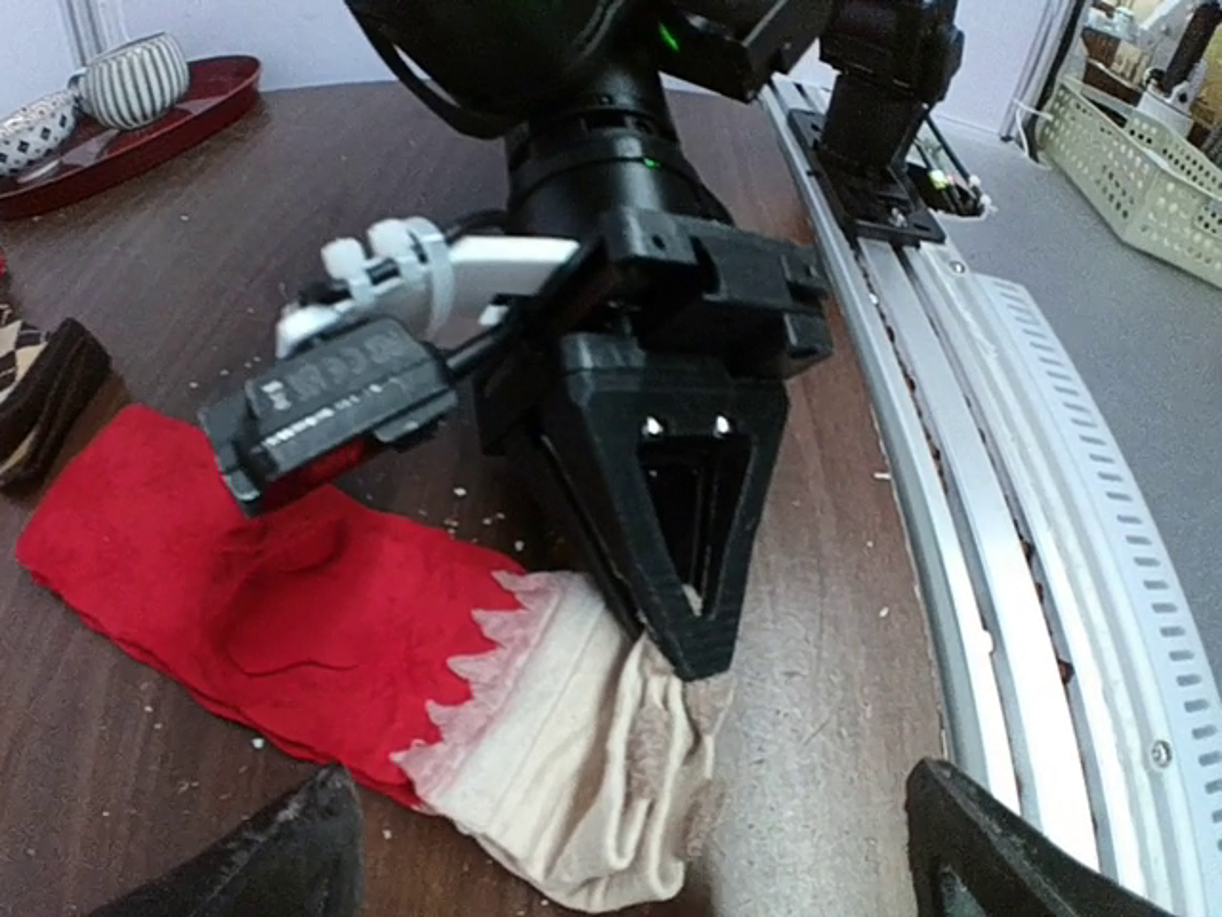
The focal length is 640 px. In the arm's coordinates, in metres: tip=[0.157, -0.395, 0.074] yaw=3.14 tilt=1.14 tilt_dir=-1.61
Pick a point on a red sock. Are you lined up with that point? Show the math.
Red sock: pixel (312, 621)
Spot straight below the gripper: (622, 841)
Offset right in the image ≈ -0.088 m
Offset up in the image ≈ 0.054 m
Image right, in the arm's axes = (cos(yaw), sin(yaw)) = (cos(3.14), sin(3.14)) = (-1.000, 0.002)
Image up, in the arm's axes = (-sin(yaw), cos(yaw)) = (-0.002, -1.000)
Move = offset right × image right + offset up × image up = -0.088 × (-1.000, 0.002) + 0.054 × (-0.002, -1.000) = (0.088, -0.054) m
New position = tip + move = (0.157, -0.395) + (0.088, -0.054) = (0.245, -0.449) m
Length of the move = √(0.088² + (-0.054)²) = 0.103 m
Lined up (within 0.02 m)? 0.103 ≥ 0.02, so no
